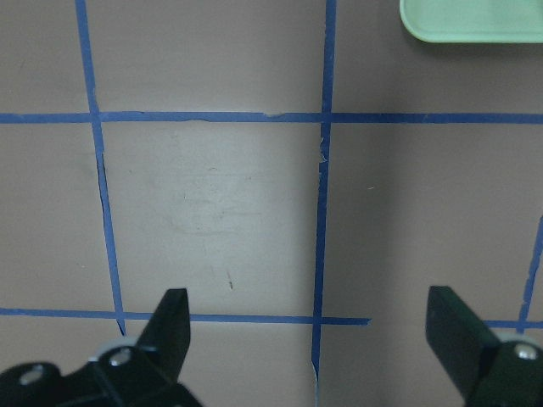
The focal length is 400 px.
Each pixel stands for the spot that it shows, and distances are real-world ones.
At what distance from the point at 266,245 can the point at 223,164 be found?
0.337 ft

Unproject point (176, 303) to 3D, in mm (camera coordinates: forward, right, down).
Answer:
(129, -33, 33)

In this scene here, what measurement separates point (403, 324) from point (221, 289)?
0.219m

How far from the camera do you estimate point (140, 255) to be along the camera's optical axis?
0.454m

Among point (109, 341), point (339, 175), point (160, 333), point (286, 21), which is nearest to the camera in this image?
point (160, 333)

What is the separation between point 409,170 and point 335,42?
15.0cm

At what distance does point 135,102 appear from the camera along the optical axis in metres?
0.406

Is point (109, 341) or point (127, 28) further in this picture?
point (109, 341)

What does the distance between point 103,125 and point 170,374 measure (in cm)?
35.8

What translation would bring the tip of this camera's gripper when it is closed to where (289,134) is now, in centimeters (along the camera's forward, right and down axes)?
(25.1, 0.0, -10.9)

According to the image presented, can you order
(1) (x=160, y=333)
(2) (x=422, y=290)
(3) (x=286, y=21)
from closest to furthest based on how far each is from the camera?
(1) (x=160, y=333) → (3) (x=286, y=21) → (2) (x=422, y=290)

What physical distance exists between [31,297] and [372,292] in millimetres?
406

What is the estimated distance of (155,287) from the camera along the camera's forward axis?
1.527 feet

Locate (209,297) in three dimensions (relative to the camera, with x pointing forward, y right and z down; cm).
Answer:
(46.7, -8.1, 11.2)

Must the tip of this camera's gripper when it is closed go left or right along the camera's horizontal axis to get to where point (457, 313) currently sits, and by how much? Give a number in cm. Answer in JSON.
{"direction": "right", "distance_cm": 4.3}

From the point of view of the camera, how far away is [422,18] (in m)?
0.374

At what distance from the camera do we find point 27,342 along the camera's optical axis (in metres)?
0.495

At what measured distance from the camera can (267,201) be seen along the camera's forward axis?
43.1cm

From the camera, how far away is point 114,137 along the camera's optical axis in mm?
417

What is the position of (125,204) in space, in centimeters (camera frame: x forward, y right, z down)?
(43.7, -16.9, 0.3)

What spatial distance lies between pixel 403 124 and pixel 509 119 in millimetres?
106

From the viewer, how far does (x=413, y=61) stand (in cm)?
38.6

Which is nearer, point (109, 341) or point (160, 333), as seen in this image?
point (160, 333)

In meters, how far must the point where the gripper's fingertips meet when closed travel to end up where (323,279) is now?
0.303

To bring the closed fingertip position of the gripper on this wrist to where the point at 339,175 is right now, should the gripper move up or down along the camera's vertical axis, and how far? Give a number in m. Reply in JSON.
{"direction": "up", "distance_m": 0.067}

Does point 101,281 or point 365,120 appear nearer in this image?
point 365,120

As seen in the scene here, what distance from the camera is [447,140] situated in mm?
407
